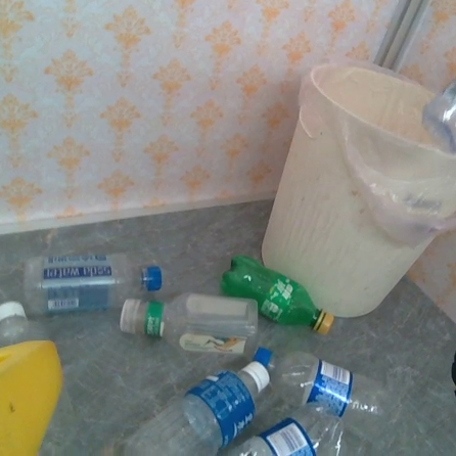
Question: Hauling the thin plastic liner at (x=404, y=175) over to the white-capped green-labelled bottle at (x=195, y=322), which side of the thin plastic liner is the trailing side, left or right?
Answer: right

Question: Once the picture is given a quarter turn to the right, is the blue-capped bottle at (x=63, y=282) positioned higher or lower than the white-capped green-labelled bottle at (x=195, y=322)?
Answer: higher

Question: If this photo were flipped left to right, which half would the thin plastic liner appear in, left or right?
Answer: left

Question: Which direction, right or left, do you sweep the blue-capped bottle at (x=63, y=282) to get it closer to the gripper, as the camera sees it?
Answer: right

